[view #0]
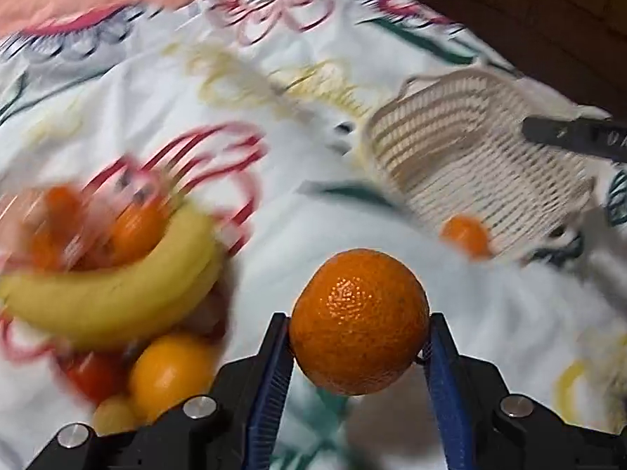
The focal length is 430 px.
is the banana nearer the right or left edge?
left
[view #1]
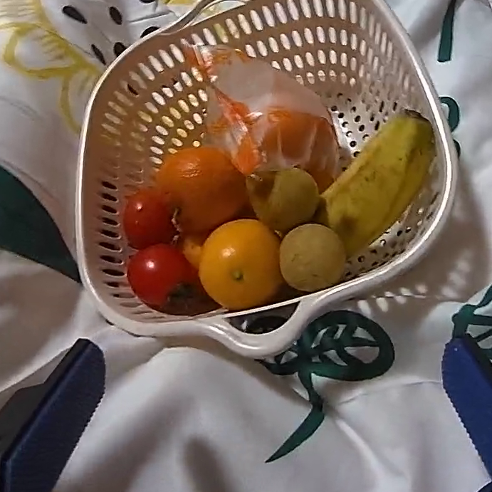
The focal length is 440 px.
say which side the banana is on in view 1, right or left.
right
